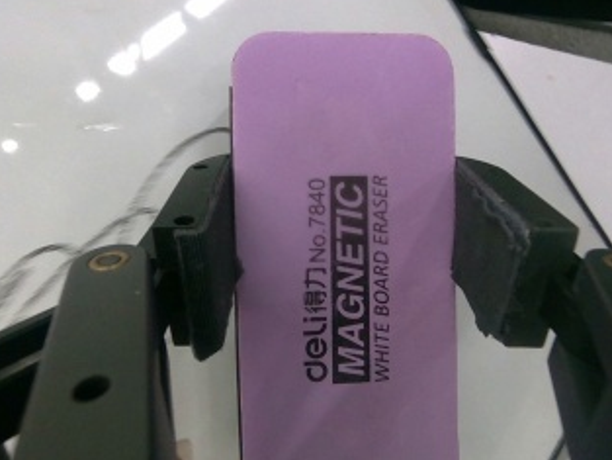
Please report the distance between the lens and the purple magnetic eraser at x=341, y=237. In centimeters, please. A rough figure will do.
Maybe 10 cm.

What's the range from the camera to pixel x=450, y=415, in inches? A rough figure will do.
4 in, roughly.

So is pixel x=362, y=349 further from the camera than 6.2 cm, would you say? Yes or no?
Yes

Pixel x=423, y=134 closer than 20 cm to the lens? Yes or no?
Yes

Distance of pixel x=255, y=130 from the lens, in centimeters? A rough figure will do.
Depth: 10 cm.

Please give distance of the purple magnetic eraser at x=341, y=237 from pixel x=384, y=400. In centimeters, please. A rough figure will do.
Roughly 4 cm in a straight line.

